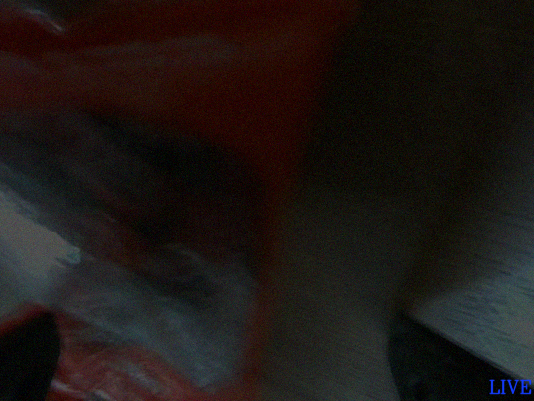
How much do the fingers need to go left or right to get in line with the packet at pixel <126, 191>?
left by 3.0 cm
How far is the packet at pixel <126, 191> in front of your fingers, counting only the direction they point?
3.3 cm
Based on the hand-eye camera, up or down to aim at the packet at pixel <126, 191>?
up
